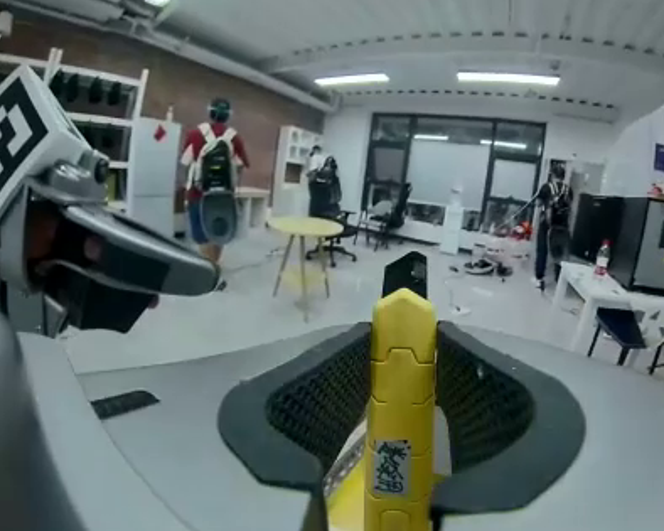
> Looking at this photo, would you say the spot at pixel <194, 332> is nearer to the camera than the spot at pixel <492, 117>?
Yes
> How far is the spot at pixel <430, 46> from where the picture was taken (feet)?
6.4
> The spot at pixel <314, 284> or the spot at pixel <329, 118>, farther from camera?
spot at pixel <329, 118>
